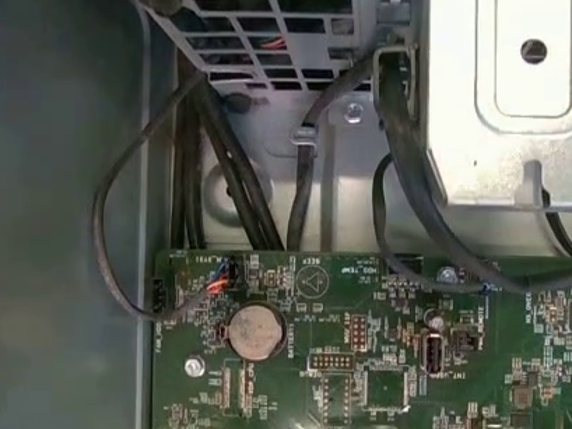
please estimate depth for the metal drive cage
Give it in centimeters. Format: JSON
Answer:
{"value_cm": 12.8}
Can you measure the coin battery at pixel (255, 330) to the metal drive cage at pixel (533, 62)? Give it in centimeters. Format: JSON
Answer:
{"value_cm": 13.0}
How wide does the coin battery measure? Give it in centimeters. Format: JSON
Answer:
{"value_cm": 2.2}
